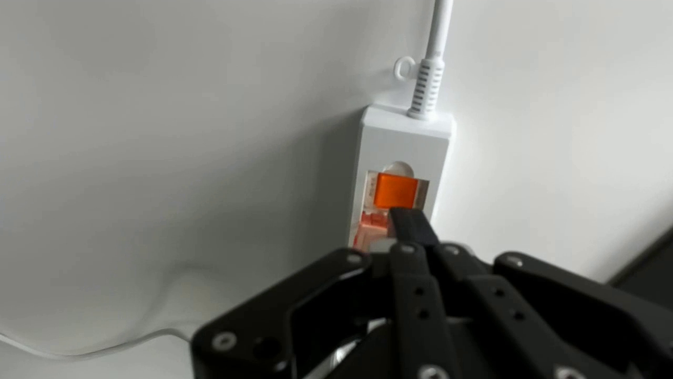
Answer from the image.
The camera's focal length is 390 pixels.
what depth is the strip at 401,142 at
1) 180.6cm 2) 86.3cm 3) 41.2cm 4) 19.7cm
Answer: 4) 19.7cm
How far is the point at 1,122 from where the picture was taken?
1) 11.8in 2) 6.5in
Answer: 1) 11.8in
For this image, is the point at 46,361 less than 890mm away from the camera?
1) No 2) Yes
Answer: 2) Yes
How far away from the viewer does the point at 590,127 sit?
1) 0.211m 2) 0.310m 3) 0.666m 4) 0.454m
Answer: 1) 0.211m
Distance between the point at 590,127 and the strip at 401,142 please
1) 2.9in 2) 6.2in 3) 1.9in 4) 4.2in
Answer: 4) 4.2in
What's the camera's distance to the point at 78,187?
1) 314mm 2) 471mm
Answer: 1) 314mm
